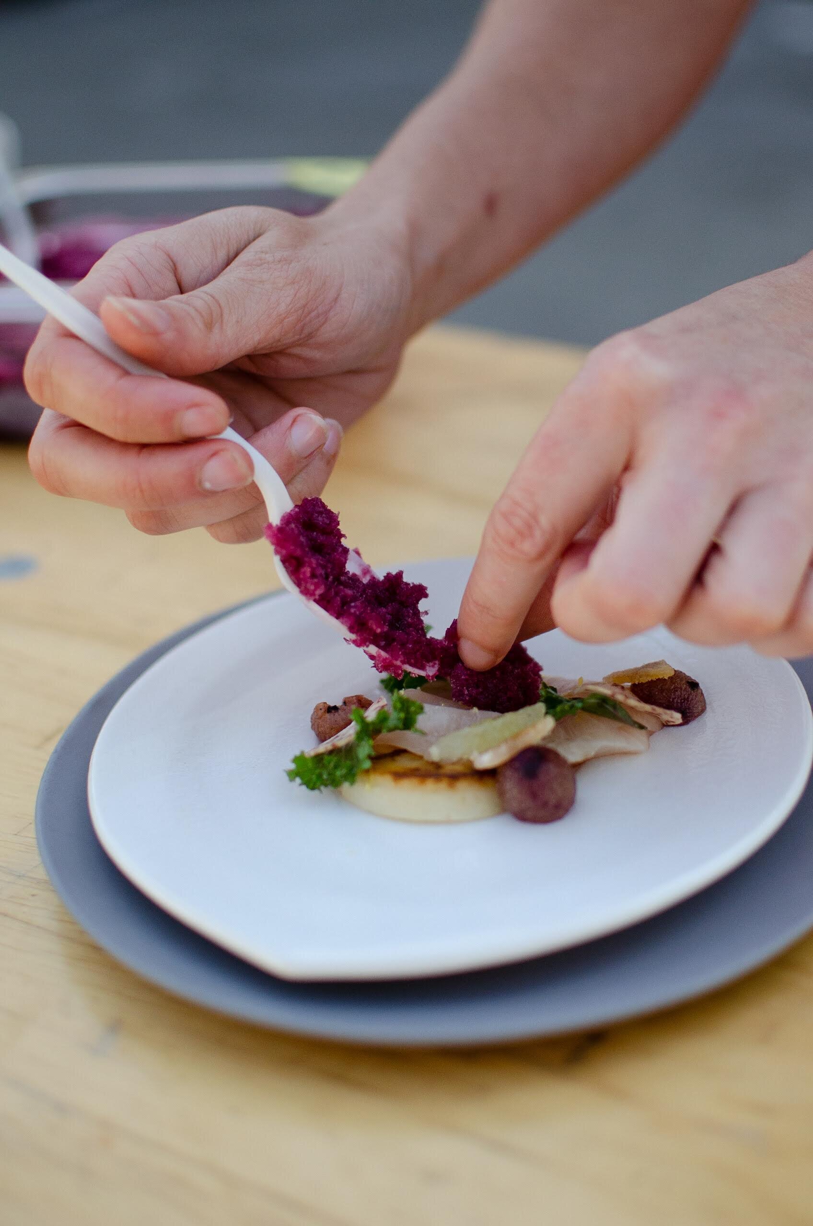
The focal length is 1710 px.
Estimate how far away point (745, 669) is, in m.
0.47
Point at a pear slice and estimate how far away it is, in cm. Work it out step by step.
Position in the image: (495, 738)
Endpoints: (430, 758), (554, 720)
Size in pixels = √((554 - 430)² + (758 - 720)²) = 130 px
Actual size ≈ 3.4 cm
Depth = focal length × actual size / size in pixels = 1710 × 3.4 / 130 = 44.7 cm
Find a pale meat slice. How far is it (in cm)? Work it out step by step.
Position in the image: (433, 727)
Endpoints: (376, 748), (495, 711)
Size in pixels = √((495 - 376)² + (748 - 711)²) = 125 px
Actual size ≈ 3.4 cm
Depth = focal length × actual size / size in pixels = 1710 × 3.4 / 125 = 46.5 cm
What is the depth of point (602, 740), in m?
0.44
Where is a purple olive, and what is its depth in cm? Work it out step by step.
Position in the image: (537, 785)
Endpoints: (497, 778), (575, 791)
Size in pixels = √((575 - 497)² + (791 - 778)²) = 79 px
Actual size ≈ 1.9 cm
Depth = focal length × actual size / size in pixels = 1710 × 1.9 / 79 = 41.1 cm
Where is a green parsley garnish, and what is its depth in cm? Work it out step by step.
Position in the image: (357, 748)
Endpoints: (302, 785), (422, 703)
Size in pixels = √((422 - 302)² + (785 - 703)²) = 145 px
Actual size ≈ 3.7 cm
Depth = focal length × actual size / size in pixels = 1710 × 3.7 / 145 = 43.6 cm
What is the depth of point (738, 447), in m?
0.40
